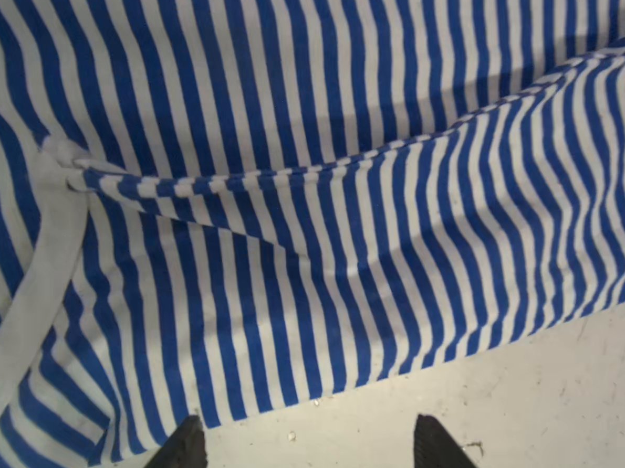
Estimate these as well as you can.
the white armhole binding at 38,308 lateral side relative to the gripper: left
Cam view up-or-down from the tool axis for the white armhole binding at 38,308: up
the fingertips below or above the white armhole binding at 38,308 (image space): below
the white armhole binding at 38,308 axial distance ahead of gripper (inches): 1.5
